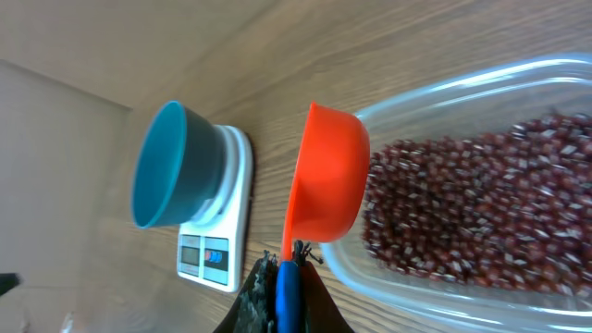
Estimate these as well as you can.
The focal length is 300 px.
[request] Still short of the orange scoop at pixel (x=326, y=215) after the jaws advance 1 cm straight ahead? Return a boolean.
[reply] true
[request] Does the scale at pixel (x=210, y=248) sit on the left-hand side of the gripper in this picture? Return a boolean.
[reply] true
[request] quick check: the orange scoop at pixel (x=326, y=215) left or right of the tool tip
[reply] right
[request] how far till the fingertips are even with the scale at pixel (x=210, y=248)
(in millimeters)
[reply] 241 mm
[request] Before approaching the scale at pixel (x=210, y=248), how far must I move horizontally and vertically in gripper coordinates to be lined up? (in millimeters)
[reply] left by 111 mm / down by 192 mm
